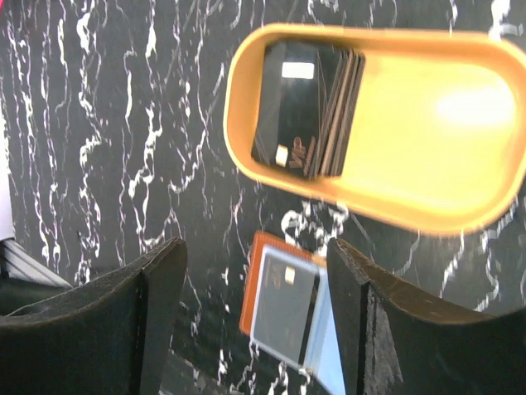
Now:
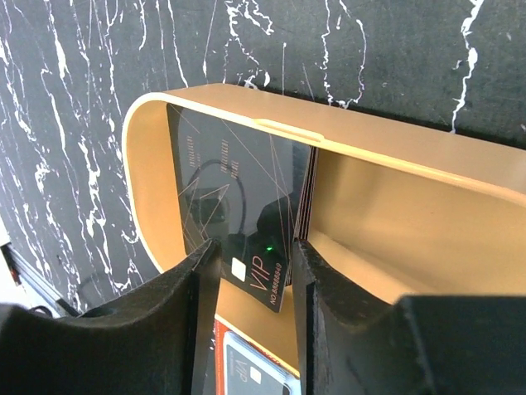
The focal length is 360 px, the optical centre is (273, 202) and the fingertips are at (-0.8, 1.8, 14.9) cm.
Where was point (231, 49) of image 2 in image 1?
[307, 19]
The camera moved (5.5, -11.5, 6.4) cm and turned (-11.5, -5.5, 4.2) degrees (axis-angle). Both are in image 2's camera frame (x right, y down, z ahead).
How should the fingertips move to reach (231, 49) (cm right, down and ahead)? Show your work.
Same point in image 1: (307, 19)
Lens distortion: small
Without the rotation = (307, 19) rotated by (11.5, 5.5, -4.2) degrees = (331, -91)
Disparity in y = -91 - 49 = -140 px
Pixels from centre = -91 - 202 = -293 px
Depth = (focal length * move down - pixels from centre * move ahead) / disparity = (360 * (-11.5) - (-293) * 6.4) / (-140) = (-4140 - (-1875.2)) / (-140) = -2264.8 / (-140) = 16.2 cm
Right of the camera = (x - centre x) * depth / focal length = (231 - 273) * 16.2 / 360 = -1.9 cm
Down from the camera = (y - centre y) * depth / focal length = (49 - 202) * 16.2 / 360 = -6.9 cm
Offset = (right, down, depth) - fingertips = (-1.9, -6.9, 16.2) - (-0.8, 1.8, 14.9) = (-1.1, -8.7, 1.3) cm
Between the fingers? no
